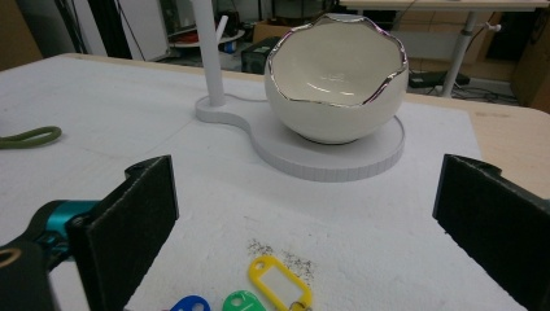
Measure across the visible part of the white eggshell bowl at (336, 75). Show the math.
True size ≈ 12.3 cm
Edge pixels: (265, 79), (406, 79)
Size in pixels = 406 - 265 = 141 px
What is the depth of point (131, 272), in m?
0.065
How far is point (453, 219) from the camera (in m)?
0.086
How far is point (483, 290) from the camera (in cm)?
17.2
